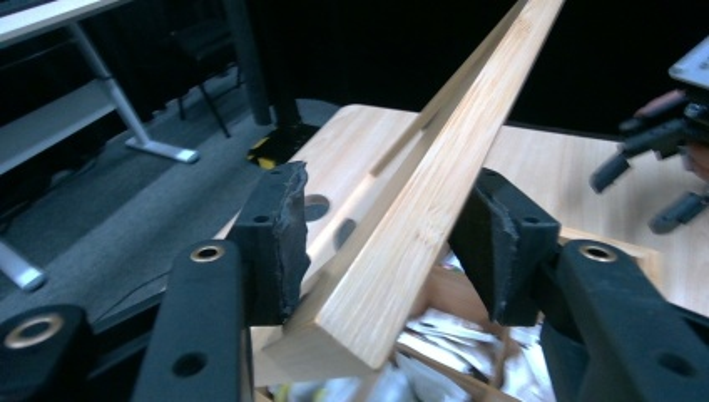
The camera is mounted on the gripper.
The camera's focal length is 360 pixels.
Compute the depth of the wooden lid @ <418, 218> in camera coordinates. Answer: It's 7.9 centimeters away.
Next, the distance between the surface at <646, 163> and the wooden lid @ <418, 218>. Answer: 49.8 centimeters
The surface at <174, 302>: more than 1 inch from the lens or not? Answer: Yes.
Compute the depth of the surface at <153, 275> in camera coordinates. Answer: That's 128.3 centimeters.
